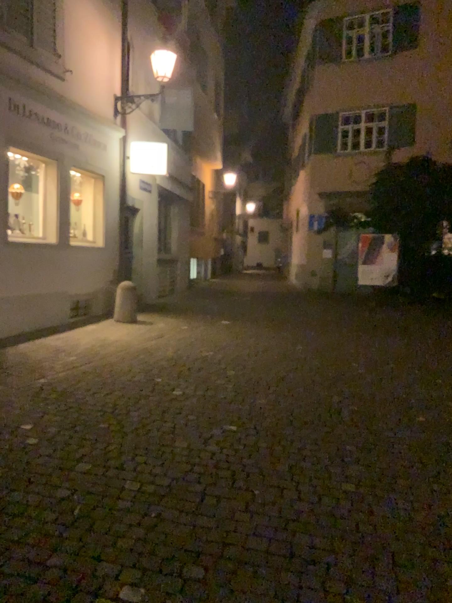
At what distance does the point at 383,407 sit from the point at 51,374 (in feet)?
10.6

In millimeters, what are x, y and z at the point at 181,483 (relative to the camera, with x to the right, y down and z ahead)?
(-269, 1154, 3105)

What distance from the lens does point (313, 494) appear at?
10.1 ft

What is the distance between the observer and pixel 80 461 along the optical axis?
10.8ft

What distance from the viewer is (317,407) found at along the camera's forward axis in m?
4.67

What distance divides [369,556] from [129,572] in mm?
1183

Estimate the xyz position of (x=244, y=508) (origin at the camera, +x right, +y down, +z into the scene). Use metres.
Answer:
(0.11, 1.21, 2.87)

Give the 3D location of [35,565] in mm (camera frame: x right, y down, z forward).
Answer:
(-856, 1220, 2281)

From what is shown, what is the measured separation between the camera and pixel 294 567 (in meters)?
2.40

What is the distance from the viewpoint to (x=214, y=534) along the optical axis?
2605 millimetres

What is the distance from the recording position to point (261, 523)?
2.74 m

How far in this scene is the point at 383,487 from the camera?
3230mm

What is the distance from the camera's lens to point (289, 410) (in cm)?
454

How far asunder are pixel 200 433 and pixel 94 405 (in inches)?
39.6

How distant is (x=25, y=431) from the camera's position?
3.67m
